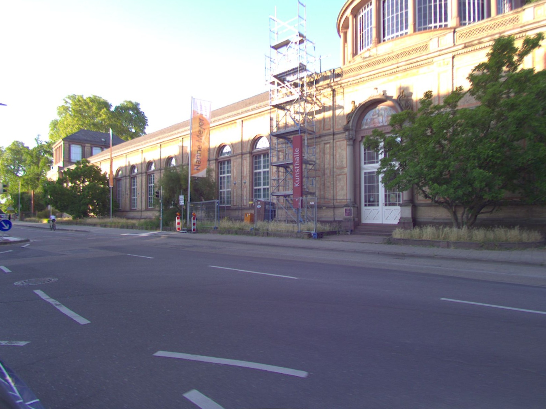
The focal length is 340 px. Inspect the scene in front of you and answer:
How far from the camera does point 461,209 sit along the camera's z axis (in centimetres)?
1726

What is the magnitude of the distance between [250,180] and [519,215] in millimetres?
19118

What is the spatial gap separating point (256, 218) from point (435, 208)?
41.7 ft

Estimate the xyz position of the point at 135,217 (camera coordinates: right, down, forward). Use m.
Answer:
(-17.88, 1.61, 44.44)

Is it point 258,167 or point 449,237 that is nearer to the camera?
point 449,237

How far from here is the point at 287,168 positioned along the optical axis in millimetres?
24198

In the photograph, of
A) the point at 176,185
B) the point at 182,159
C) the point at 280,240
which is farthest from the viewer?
the point at 182,159

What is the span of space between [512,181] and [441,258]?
186 inches

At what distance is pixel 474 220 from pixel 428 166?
10.7 feet

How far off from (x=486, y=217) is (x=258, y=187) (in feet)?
56.3

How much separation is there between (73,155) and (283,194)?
6531 cm

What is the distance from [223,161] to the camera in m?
32.0

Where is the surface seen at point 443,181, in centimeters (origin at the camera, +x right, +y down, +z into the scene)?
(738, -96, 1472)

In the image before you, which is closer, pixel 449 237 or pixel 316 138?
pixel 449 237

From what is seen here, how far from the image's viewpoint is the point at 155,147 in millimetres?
40889

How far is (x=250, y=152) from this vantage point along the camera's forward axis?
29.2 metres

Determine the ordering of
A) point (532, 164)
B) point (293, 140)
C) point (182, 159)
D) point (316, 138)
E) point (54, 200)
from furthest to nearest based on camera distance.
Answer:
point (54, 200), point (182, 159), point (293, 140), point (316, 138), point (532, 164)

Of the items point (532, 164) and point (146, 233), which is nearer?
point (532, 164)

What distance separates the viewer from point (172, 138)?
37.3 m

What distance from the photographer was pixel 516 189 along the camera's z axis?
44.3ft

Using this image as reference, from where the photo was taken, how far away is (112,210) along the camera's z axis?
45.1 m

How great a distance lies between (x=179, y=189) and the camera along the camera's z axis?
27.4 metres

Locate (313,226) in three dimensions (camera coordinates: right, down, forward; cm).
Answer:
(239, 124, 2001)
